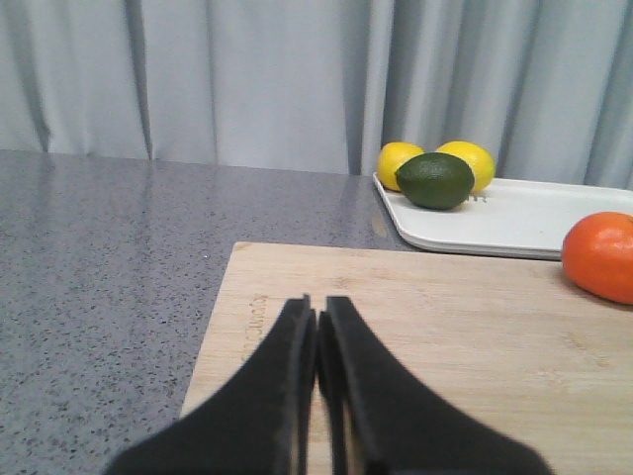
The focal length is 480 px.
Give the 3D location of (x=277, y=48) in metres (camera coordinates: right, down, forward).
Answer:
(-0.053, -0.222, 0.648)

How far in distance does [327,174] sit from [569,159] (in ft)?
1.18

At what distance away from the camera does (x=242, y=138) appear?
68.5 cm

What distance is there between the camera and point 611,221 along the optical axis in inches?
13.49

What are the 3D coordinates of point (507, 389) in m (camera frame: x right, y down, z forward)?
(0.095, 0.086, 0.243)

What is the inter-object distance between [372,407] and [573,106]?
0.74m

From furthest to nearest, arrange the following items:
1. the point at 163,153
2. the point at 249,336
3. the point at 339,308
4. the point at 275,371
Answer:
the point at 163,153
the point at 249,336
the point at 339,308
the point at 275,371

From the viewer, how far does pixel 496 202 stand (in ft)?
2.04

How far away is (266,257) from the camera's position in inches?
14.19

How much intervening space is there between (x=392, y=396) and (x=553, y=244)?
46.4 cm

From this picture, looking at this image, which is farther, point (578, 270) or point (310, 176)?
point (310, 176)

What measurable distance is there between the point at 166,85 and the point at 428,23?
0.36m

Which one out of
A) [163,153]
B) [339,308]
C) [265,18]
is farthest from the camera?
[163,153]

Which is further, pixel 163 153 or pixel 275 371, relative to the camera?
pixel 163 153

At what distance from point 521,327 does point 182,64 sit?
20.61 inches

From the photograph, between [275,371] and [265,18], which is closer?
[275,371]

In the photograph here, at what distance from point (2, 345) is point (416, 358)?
0.22 metres

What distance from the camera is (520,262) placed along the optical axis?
0.40 metres

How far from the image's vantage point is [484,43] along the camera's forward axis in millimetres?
685

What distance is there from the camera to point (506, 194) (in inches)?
26.17

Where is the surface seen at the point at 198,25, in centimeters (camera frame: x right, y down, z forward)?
(-15.2, -24.3, 62.2)

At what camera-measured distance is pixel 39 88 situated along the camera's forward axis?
645 mm

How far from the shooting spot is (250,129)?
2.238 feet
